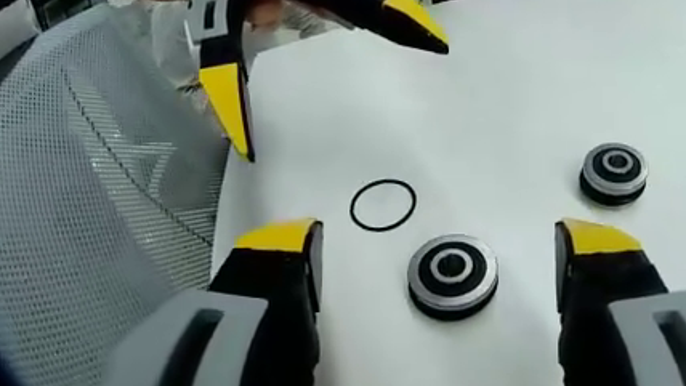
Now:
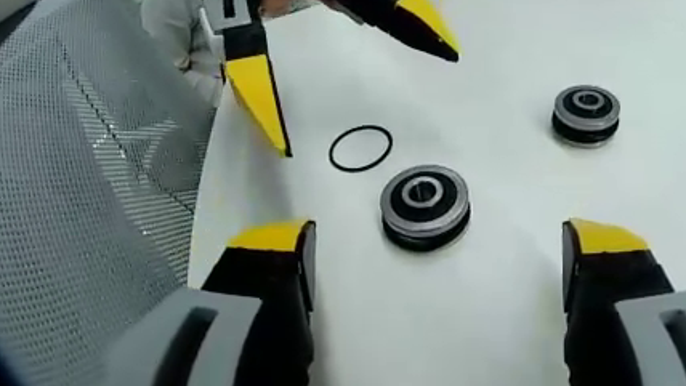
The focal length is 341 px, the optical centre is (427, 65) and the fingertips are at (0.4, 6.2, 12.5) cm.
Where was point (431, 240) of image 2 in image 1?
[461, 313]
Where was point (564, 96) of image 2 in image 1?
[593, 156]
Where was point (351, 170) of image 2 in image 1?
[374, 229]
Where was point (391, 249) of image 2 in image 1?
[419, 317]
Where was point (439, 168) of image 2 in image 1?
[468, 238]
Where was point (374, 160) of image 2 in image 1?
[397, 220]
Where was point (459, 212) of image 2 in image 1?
[488, 286]
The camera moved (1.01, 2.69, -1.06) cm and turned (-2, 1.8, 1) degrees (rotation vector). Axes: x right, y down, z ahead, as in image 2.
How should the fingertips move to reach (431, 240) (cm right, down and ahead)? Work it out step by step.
In image 1: (461, 313)
Lens distortion: too large to triangulate
Depth ≈ 13.4 cm
Right of the camera ≈ 0.2 cm
Down from the camera ≈ 7.6 cm
Offset = (right, down, depth) − fingertips = (0.2, 7.6, 13.4) − (0.4, 6.2, 12.5) = (-0.2, 1.4, 0.9) cm
If I closed now, would that point be between the fingertips? maybe
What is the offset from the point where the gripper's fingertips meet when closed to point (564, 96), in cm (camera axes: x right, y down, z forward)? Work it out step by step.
In image 1: (593, 156)
Lens distortion: too large to triangulate
Depth ≈ 19.7 cm
Right of the camera ≈ 8.5 cm
Down from the camera ≈ 1.9 cm
Offset = (right, down, depth) − fingertips = (8.5, 1.9, 19.7) − (0.4, 6.2, 12.5) = (8.1, -4.3, 7.2) cm
If I closed now, would that point be between the fingertips? no
